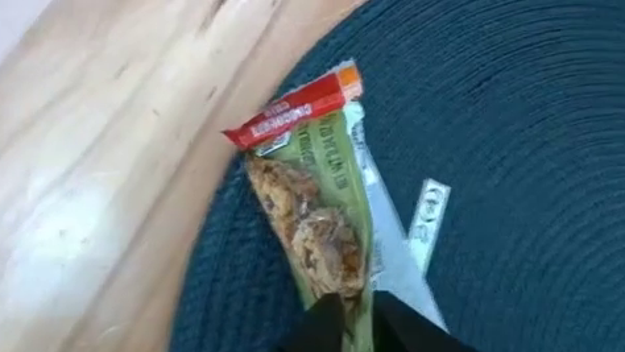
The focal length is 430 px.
Input: How far are the tips of the gripper jaws from the white strip?
A. 5.4 cm
B. 2.5 cm
C. 11.8 cm
D. 1.1 cm
Output: A.
Input: What two moves in the plane normal to the approach direction would put the TCP in line with the green bar in cm?
Output: 1.1 cm to the left / 1.9 cm up
Input: How far ahead, along the approach direction, is the green bar from the gripper fingers in cm?
Output: 1.5 cm
